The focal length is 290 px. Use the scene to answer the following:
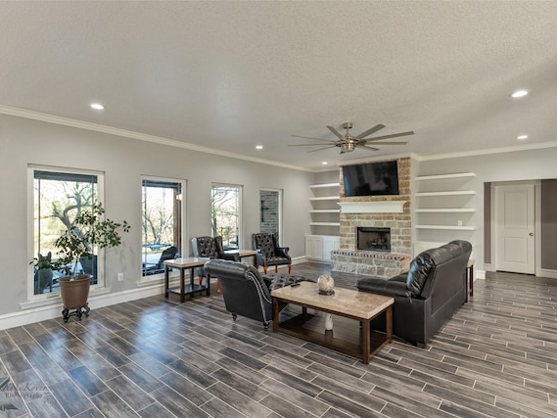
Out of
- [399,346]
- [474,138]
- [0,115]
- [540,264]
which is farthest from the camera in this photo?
[540,264]

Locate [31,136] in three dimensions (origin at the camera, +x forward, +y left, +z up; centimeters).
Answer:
(407, 334, 98)

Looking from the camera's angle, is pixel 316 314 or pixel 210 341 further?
pixel 316 314

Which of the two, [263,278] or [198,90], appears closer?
[198,90]

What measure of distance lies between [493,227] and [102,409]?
8322mm

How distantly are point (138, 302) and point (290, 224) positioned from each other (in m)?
4.50

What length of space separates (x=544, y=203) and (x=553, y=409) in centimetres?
614

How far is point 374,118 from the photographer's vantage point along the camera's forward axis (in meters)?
4.21

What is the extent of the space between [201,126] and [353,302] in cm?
341

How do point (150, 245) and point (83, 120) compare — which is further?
point (150, 245)

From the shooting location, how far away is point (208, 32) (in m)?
2.22

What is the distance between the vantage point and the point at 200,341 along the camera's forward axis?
133 inches

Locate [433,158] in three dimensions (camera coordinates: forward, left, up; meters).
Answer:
(6.94, -3.72, 1.22)

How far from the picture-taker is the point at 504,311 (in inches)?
166

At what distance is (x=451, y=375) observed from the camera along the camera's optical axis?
259 centimetres

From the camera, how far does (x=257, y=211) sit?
24.2 ft

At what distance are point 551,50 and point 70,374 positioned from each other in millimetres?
5063

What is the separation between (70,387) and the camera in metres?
2.54

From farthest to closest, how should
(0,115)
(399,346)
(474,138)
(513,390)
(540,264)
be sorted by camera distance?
1. (540,264)
2. (474,138)
3. (0,115)
4. (399,346)
5. (513,390)

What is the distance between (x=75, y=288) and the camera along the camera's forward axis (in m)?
4.04

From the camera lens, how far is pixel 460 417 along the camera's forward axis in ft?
6.74

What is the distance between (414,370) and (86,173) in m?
5.09

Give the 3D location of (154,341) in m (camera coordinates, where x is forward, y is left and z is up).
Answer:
(3.41, 1.43, -1.52)
